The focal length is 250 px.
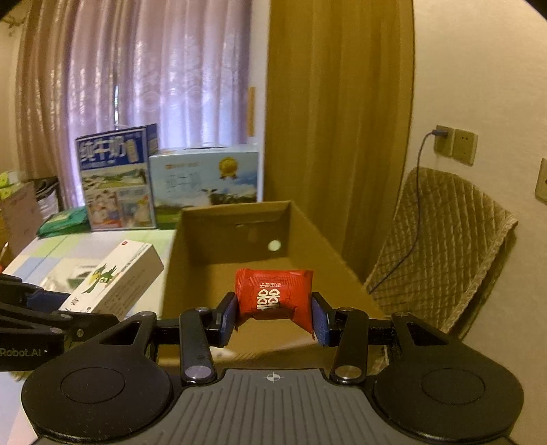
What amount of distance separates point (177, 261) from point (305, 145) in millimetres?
543

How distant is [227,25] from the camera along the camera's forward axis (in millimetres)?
1103

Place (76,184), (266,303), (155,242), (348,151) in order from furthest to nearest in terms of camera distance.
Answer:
(76,184) > (348,151) > (155,242) > (266,303)

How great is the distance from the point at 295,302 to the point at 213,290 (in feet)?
1.148

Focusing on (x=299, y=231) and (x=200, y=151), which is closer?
(x=299, y=231)

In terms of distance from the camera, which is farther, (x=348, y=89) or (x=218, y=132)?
(x=218, y=132)

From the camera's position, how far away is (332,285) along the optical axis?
0.341 metres

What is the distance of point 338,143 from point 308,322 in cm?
72.9

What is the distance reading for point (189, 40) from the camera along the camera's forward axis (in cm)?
113.3

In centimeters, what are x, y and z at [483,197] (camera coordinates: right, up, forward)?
(49.0, 9.2, 44.3)

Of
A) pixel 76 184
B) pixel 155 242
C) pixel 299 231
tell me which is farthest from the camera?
pixel 76 184

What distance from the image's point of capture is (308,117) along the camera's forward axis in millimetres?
696

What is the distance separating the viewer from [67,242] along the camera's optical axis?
1.853 feet

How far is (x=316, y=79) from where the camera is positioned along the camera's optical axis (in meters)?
0.644

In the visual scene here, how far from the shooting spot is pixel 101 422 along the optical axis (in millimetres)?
33

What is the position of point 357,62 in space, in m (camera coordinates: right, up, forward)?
(0.262, 0.538, 0.628)

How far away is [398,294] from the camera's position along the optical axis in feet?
2.423

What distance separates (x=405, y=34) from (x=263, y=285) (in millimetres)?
960

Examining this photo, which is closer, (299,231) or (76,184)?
(299,231)

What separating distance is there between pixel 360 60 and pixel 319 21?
17.9 centimetres

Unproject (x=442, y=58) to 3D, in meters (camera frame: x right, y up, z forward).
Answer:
(0.517, 0.540, 0.505)

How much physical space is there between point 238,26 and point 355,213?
126.3cm

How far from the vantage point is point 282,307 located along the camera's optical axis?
0.416 feet
